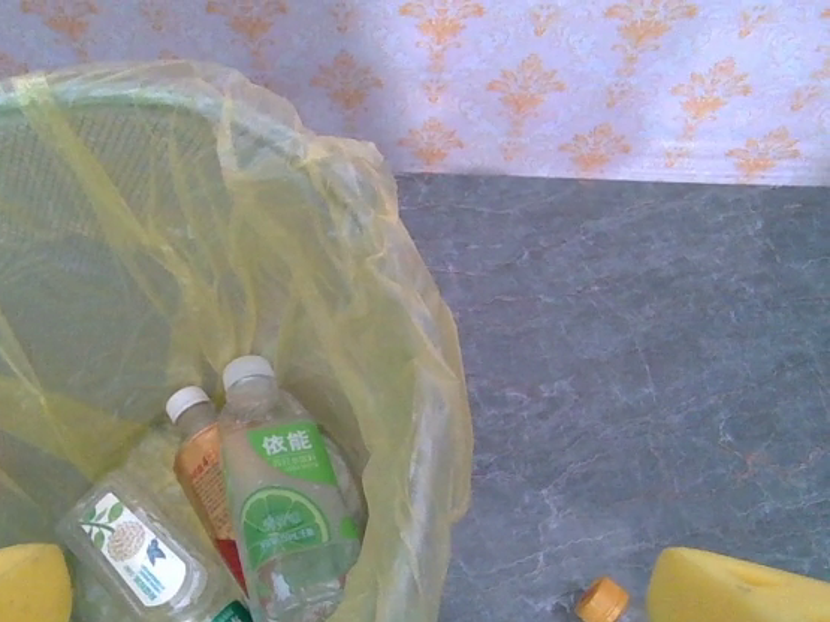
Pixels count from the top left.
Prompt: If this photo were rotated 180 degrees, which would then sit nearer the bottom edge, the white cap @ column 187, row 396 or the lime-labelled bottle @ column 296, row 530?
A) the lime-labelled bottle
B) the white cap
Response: B) the white cap

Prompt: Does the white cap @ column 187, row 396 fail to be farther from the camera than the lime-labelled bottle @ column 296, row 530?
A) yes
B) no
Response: B) no

